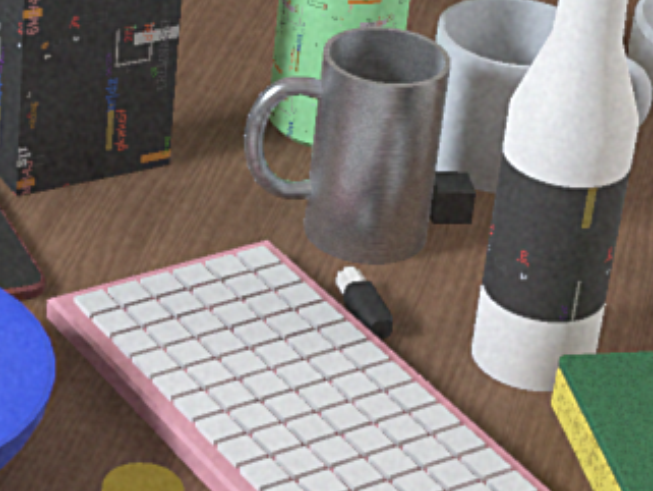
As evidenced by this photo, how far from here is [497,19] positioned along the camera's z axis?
1.403 m

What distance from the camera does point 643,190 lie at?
1.386 metres

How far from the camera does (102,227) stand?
1.297 meters

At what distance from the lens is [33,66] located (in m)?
1.275

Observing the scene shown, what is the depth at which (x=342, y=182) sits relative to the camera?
1271 mm

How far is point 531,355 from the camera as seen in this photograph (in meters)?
1.199

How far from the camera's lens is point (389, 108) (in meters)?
1.244

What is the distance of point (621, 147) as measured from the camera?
1.148 m

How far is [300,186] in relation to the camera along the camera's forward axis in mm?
1296
